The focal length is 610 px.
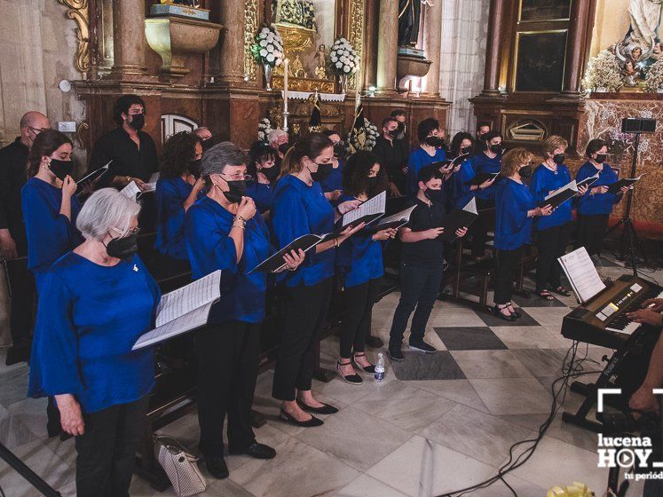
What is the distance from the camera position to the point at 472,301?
6.96 meters

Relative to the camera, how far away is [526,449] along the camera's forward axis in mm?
3983

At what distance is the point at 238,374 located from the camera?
3.55 metres

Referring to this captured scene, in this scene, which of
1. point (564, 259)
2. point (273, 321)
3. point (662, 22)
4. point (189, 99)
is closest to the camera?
point (564, 259)

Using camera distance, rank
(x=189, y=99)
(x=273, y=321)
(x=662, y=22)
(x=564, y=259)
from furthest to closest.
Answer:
(x=662, y=22), (x=189, y=99), (x=273, y=321), (x=564, y=259)

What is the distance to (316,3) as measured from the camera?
33.3ft

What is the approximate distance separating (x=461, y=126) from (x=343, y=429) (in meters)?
9.85

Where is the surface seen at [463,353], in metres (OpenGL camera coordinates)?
(1.19, -0.95, -5.54)

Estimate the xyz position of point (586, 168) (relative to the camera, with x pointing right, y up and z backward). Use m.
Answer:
(3.17, 1.00, -7.66)

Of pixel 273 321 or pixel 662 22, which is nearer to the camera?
pixel 273 321

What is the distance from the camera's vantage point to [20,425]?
4.10m

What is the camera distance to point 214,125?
7.71 m

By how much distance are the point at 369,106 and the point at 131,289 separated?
850cm

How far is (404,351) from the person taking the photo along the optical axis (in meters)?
5.52

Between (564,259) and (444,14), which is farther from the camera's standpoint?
(444,14)

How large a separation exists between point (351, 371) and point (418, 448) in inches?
41.5

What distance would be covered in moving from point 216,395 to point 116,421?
0.78 m

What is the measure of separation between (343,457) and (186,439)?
104cm

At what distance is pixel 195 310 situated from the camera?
2572 mm

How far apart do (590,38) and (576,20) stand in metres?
0.46

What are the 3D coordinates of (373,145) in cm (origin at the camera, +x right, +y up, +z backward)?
(65, 161, -952)

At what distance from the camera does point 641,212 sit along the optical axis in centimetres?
1000

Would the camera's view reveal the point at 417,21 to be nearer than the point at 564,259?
No
